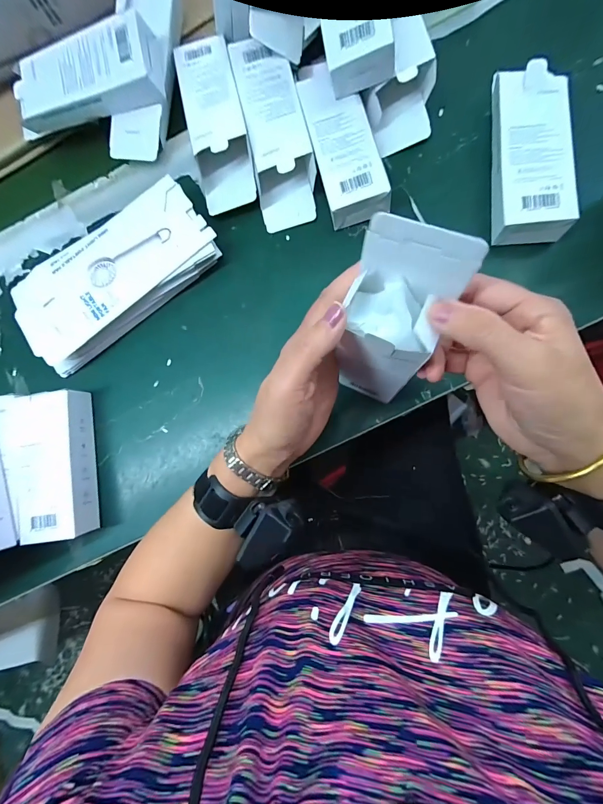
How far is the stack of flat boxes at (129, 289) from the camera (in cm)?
39.3
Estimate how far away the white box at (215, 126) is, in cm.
39.3
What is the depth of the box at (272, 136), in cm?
38.5
